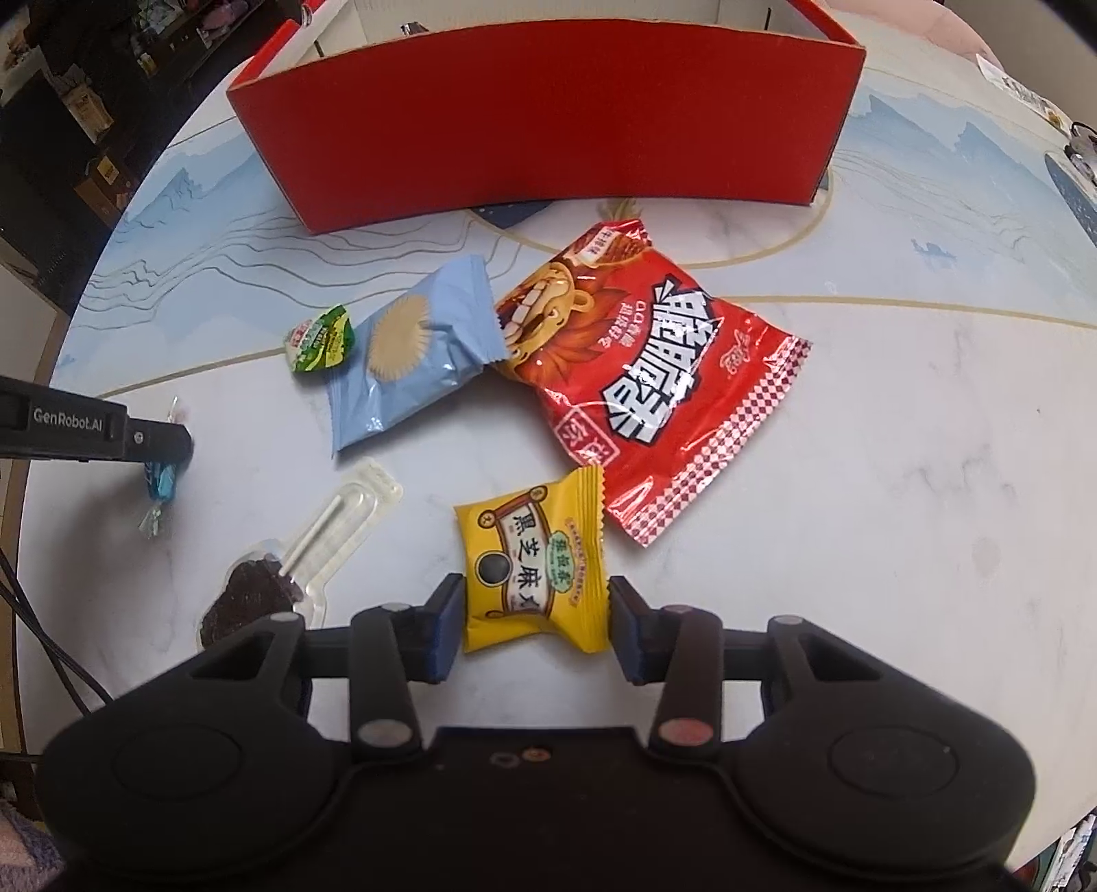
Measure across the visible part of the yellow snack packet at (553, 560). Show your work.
True span ≈ 4.0 cm
Endpoints: (466, 564), (604, 558)
Span in pixels = √((604 - 466)² + (564 - 558)²) = 138 px
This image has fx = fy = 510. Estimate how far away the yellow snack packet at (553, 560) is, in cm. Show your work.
Depth = focal length × true span / span in pixels = 510 × 4.0 / 138 = 14.8 cm
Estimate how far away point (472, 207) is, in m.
0.242
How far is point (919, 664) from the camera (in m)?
0.153
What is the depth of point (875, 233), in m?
0.221
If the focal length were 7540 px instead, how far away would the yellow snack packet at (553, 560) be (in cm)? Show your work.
Depth = focal length × true span / span in pixels = 7540 × 4.0 / 138 = 218.6 cm
